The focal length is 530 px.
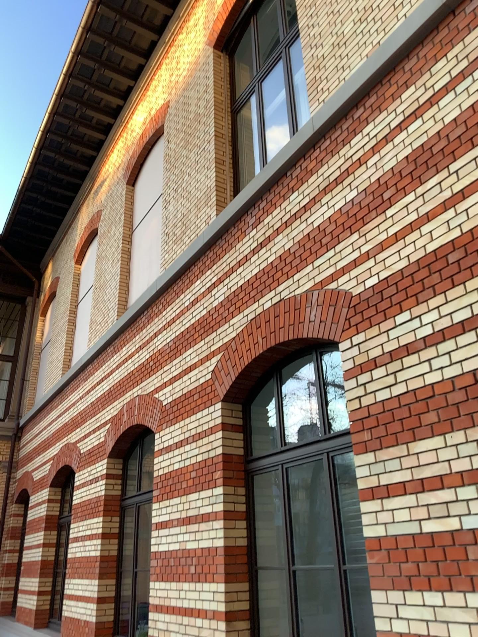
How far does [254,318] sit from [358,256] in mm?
1384

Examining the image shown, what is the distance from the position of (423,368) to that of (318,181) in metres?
1.94

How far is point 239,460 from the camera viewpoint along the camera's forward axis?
4910 mm

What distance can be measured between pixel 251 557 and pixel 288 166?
3489 millimetres

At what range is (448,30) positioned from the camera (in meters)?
3.42

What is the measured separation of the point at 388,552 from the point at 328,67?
3.85 meters

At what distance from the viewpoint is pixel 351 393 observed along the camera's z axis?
3.62m

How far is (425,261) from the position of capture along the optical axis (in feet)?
10.6

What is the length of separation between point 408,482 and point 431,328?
0.90m

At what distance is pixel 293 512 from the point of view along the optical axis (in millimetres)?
4203

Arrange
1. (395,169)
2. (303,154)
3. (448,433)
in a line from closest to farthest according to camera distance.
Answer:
(448,433)
(395,169)
(303,154)

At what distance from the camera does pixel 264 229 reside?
495cm

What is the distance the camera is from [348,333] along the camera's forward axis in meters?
3.74

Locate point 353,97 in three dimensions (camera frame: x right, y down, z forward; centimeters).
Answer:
(92, -171, 420)

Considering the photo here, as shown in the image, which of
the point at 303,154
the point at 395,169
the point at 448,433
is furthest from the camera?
the point at 303,154

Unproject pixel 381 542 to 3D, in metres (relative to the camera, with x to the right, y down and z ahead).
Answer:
(0.84, 1.36, 3.11)

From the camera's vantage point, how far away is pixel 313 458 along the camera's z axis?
13.6 feet

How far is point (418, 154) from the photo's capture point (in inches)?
137

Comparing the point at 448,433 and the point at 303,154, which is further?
the point at 303,154

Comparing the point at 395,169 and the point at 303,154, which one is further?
the point at 303,154

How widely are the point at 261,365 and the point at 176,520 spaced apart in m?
1.66

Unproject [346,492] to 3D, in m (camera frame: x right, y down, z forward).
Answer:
(0.78, 1.30, 3.79)
